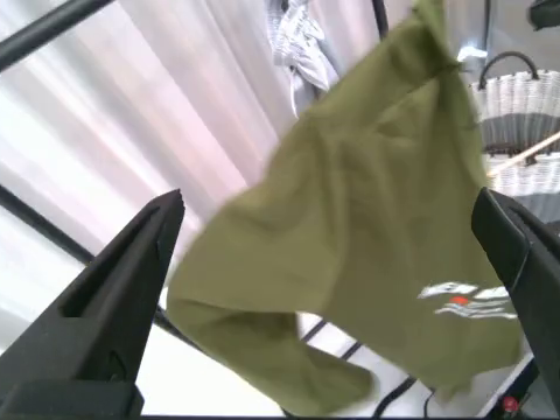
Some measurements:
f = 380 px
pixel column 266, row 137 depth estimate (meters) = 1.50
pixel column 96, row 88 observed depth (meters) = 1.11
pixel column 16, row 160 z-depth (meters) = 1.11
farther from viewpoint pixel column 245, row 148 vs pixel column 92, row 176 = pixel column 245, row 148
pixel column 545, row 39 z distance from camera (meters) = 1.45
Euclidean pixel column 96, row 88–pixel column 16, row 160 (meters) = 0.30
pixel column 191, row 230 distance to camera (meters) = 1.45
